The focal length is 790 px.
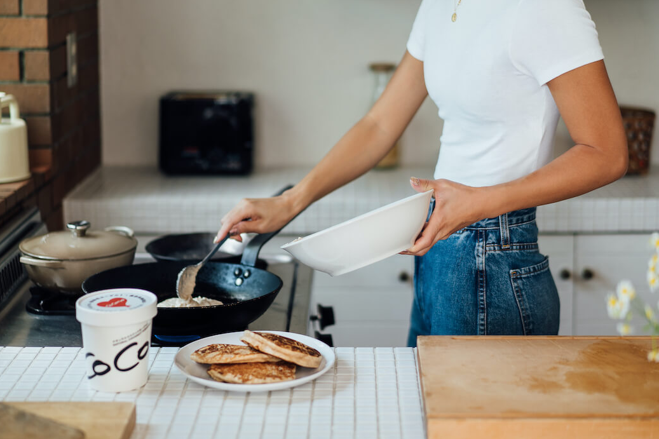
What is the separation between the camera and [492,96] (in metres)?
1.30

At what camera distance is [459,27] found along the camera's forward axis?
1354 millimetres

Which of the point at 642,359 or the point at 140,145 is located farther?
the point at 140,145

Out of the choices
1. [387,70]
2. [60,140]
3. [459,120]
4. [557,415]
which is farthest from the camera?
[387,70]

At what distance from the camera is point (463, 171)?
4.56 ft

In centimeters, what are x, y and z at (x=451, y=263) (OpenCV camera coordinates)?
(21, 8, 139)

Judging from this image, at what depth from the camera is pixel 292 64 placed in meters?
2.64

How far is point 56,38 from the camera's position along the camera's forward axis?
6.74ft

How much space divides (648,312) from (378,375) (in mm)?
423

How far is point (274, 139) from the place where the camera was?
2692 mm

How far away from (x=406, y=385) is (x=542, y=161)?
0.51 meters

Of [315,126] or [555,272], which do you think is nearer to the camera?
[555,272]

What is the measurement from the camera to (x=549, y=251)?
223cm

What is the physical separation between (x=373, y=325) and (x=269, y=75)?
0.93m

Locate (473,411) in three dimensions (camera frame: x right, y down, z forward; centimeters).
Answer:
(16, 22, 90)

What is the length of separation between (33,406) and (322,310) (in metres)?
0.74

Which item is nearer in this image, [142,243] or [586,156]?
[586,156]

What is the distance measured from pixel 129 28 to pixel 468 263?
1689 millimetres

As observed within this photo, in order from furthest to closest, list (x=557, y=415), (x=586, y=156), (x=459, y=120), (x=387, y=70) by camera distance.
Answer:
(x=387, y=70), (x=459, y=120), (x=586, y=156), (x=557, y=415)

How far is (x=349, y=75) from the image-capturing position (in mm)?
2646

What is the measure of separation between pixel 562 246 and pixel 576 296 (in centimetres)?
16

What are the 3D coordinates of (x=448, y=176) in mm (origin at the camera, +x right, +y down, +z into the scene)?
(215, -77, 1425)

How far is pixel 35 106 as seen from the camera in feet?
6.54
